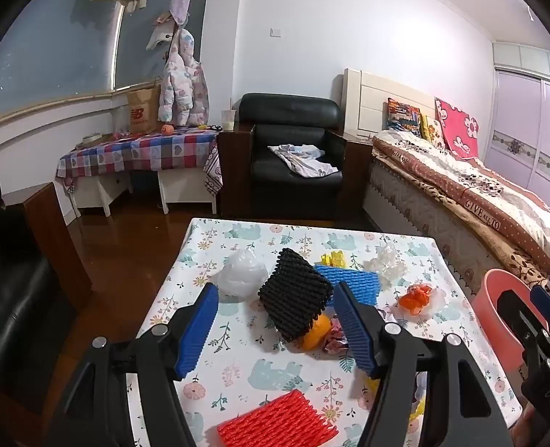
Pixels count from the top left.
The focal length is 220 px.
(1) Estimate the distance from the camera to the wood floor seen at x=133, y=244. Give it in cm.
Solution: 112.6cm
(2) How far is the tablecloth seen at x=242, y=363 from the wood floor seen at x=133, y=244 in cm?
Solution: 122.0cm
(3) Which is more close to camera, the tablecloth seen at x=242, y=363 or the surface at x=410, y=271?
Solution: The tablecloth seen at x=242, y=363
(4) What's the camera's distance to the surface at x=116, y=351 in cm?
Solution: 6.0cm
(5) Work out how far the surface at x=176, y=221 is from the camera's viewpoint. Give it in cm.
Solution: 135.8cm
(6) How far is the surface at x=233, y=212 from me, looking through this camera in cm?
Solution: 136.6cm
